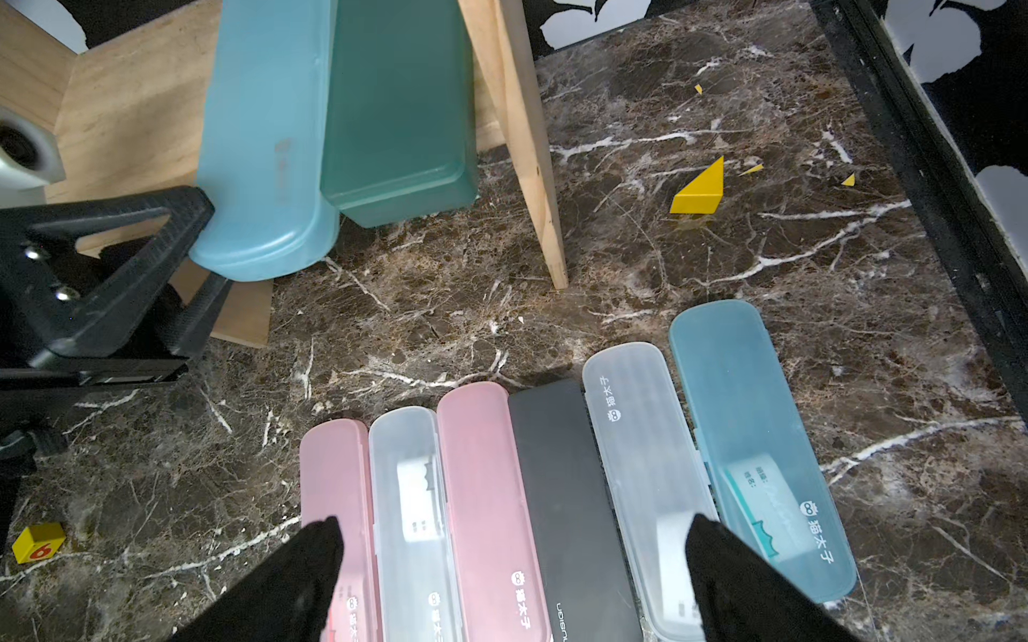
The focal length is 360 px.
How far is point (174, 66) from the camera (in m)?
0.272
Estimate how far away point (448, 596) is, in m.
0.324
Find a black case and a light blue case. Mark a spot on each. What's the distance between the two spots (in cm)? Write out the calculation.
Black case: pixel (590, 598), depth: about 29.2 cm
Light blue case: pixel (776, 506), depth: about 27.2 cm
Difference in the image plane: about 15.7 cm
Depth difference = 29.2 - 27.2 = 2.0 cm
Total distance = sqrt(difference in the image plane^2 + depth difference^2) = sqrt(15.7^2 + 2.0^2) = 15.8 cm
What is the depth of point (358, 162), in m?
0.163
